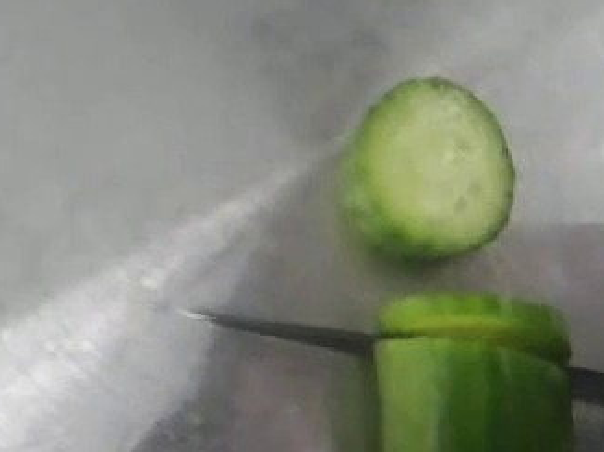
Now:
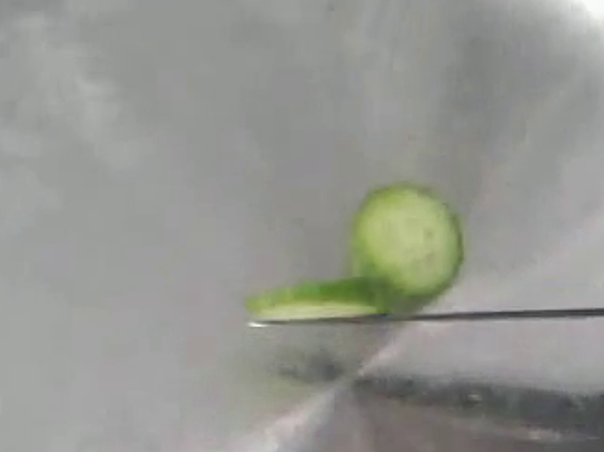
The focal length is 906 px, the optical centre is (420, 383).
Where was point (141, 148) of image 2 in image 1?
out of view
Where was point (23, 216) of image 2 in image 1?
out of view
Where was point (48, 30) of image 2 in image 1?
out of view
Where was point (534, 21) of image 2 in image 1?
out of view
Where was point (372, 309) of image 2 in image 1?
moved
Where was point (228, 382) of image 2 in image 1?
[145, 149]
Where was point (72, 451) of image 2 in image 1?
out of view
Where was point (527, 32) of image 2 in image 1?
out of view
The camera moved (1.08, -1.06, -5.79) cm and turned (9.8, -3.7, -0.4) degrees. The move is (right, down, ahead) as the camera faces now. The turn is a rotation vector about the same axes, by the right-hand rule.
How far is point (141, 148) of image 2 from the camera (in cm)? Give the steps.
In image 1: out of view, so can't triangulate
Depth ≈ 20.3 cm
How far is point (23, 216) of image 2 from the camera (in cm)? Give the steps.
In image 1: out of view, so can't triangulate
Depth ≈ 19.3 cm
